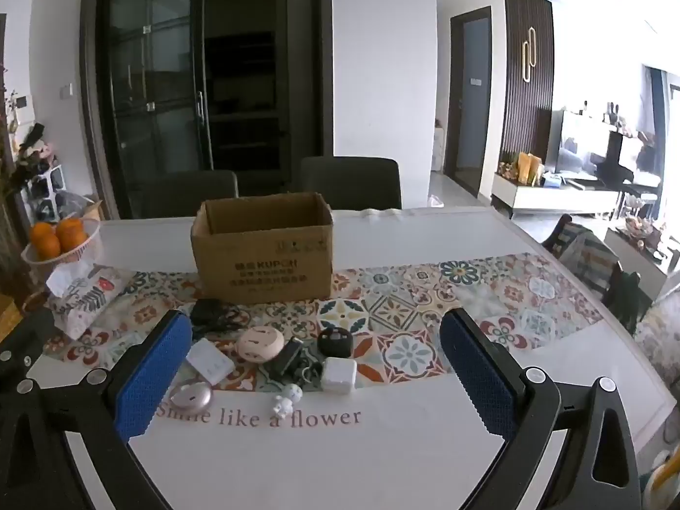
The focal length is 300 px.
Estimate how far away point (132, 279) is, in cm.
58.5
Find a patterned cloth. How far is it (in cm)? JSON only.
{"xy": [520, 299], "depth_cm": 49.7}
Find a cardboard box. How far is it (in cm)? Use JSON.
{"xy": [265, 249], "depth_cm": 47.4}
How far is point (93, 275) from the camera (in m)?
0.483
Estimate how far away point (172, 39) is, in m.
1.389
